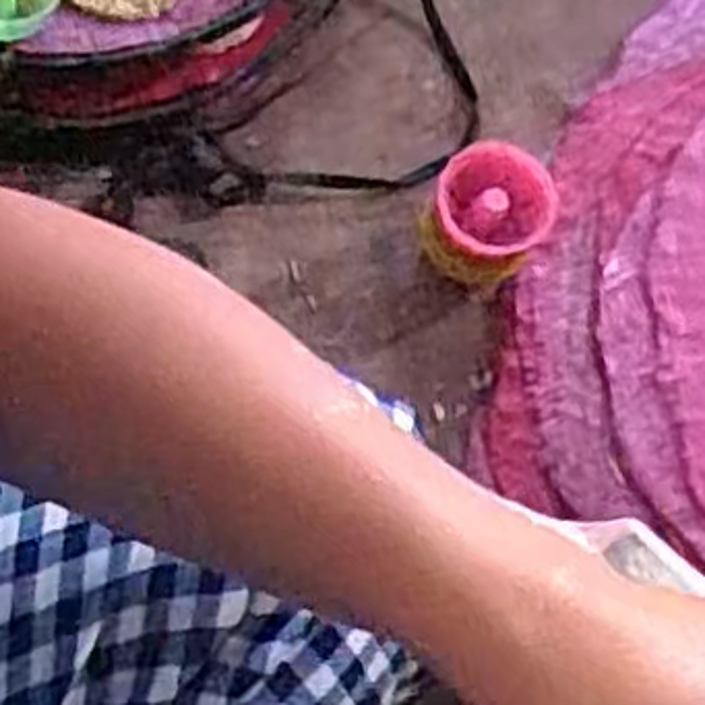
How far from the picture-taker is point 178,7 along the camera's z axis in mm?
721

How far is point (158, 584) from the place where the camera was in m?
0.461

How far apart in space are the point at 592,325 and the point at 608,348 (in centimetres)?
1.5

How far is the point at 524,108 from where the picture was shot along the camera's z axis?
0.820 meters

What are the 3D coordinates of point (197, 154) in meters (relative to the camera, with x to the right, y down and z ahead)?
(-0.090, -0.114, 0.757)

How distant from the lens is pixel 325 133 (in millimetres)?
794

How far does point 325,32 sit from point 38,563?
1.431ft

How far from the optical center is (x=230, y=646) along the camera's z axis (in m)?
0.468

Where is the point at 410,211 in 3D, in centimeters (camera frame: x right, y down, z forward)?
(3.1, -8.0, 77.1)

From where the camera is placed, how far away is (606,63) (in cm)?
84.5

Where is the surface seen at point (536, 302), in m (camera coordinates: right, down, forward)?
(0.101, -0.027, 0.762)

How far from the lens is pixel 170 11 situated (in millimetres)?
720

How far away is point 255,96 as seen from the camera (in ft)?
2.556

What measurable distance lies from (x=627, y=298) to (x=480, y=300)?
0.082m

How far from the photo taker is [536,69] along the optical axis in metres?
0.835
